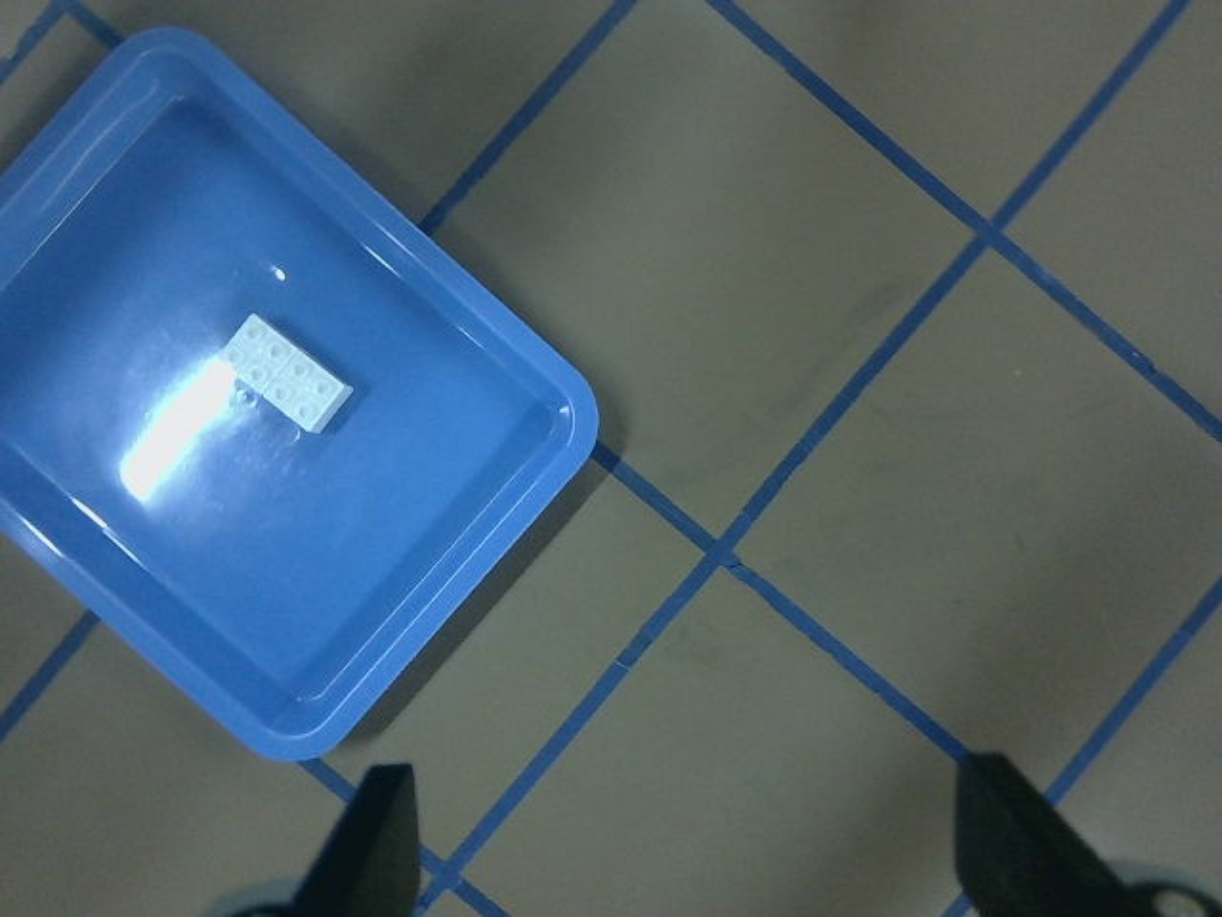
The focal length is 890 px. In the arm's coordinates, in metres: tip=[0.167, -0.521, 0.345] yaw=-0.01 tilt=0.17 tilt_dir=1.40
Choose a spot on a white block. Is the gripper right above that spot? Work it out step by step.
White block: at (294, 383)
Spot straight below the gripper: (623, 596)
Gap right in the picture ~ -0.176 m
Gap up in the picture ~ 0.120 m
Picture right, in the arm's axes = (cos(yaw), sin(yaw)) = (cos(-0.01), sin(-0.01)) = (1.000, -0.010)
Picture up, in the arm's axes = (-sin(yaw), cos(yaw)) = (0.010, 1.000)
Move = gap right * picture right + gap up * picture up = -0.176 * (1.000, -0.010) + 0.120 * (0.010, 1.000) = (-0.175, 0.122) m
Target = tip + move = (0.167, -0.521) + (-0.175, 0.122) = (-0.008, -0.399) m
Distance to move = sqrt((-0.175)**2 + 0.122**2) = 0.213 m
Lined up (within 0.02 m)? 0.213 >= 0.02, so no
